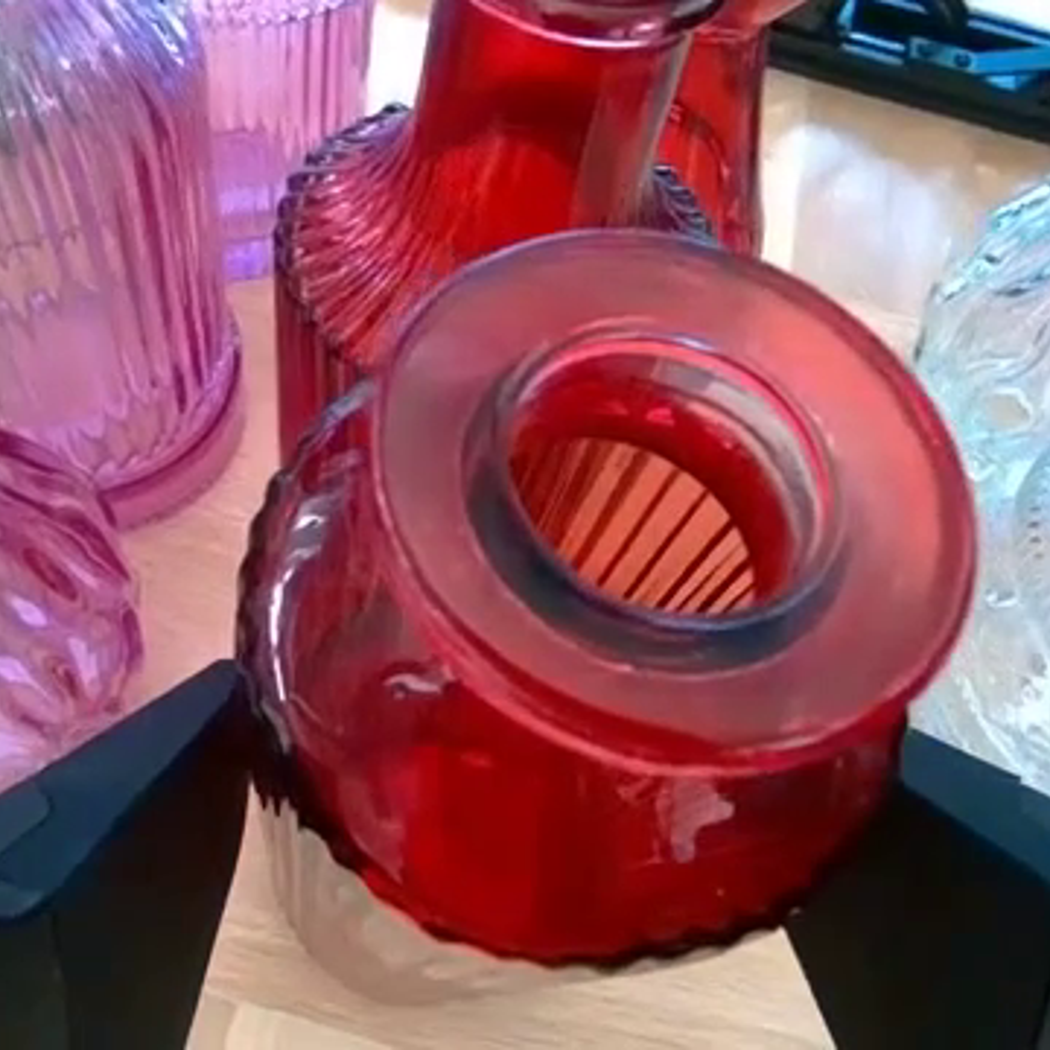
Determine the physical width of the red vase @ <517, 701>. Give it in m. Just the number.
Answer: 0.060
